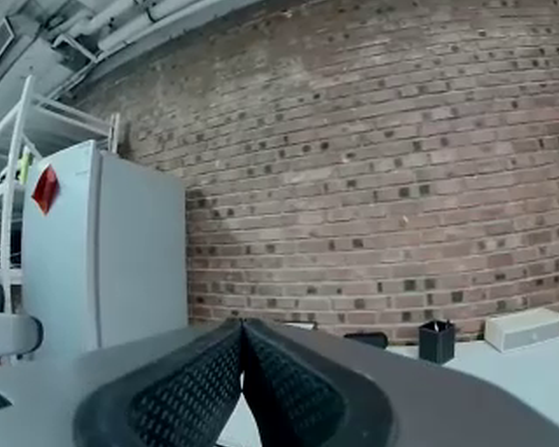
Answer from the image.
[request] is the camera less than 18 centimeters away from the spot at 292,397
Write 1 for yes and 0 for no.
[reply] 1
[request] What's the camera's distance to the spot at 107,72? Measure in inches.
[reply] Maybe 63 inches.
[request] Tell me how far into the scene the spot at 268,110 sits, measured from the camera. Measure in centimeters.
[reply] 118 centimeters, roughly.
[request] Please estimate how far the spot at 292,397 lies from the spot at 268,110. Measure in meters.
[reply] Best guess: 1.24 meters.
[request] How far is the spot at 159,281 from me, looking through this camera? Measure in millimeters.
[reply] Its depth is about 1008 millimeters.
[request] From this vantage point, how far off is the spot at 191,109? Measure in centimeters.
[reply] 131 centimeters.
